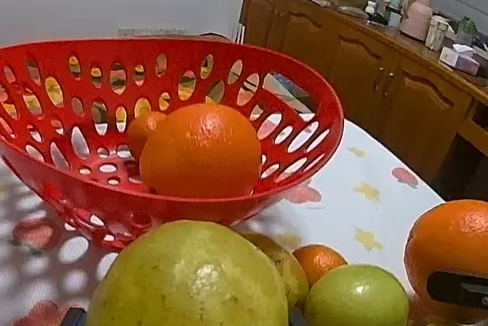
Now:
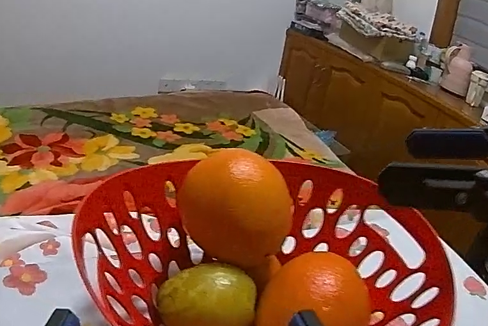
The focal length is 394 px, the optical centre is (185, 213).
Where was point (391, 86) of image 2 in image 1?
[348, 29]
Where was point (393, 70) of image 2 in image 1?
[350, 14]
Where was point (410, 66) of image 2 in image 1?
[369, 11]
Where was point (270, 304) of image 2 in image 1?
[151, 141]
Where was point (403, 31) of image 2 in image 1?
out of view
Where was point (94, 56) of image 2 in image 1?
[53, 8]
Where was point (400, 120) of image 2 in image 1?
[356, 60]
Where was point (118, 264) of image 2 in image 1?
[17, 118]
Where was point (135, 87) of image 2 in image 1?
[93, 32]
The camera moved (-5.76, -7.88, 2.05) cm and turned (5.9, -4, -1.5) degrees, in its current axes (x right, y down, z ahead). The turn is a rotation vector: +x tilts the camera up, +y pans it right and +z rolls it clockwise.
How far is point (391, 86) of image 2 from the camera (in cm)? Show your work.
In image 1: (348, 29)
Lens distortion: too large to triangulate
Depth ≈ 147.4 cm
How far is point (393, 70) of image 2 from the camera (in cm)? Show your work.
In image 1: (350, 14)
Lens distortion: too large to triangulate
Depth ≈ 152.7 cm
